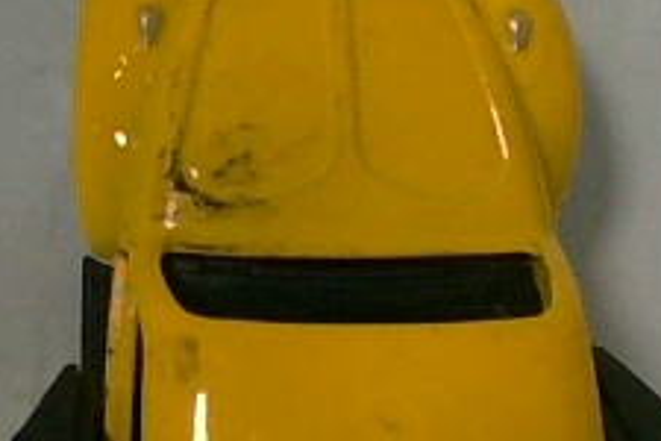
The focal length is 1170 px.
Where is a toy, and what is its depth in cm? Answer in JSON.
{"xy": [348, 289], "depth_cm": 9.0}
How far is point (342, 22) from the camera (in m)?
0.100
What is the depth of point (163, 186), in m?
0.094
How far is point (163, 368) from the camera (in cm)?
8.6
